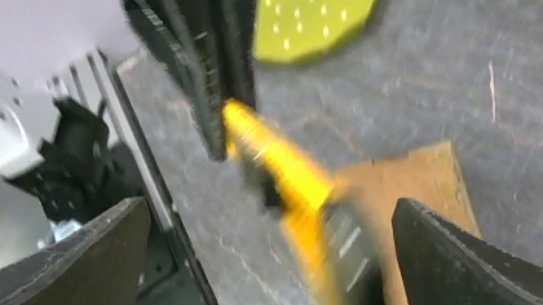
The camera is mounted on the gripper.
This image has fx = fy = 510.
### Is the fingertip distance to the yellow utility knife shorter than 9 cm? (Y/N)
Y.

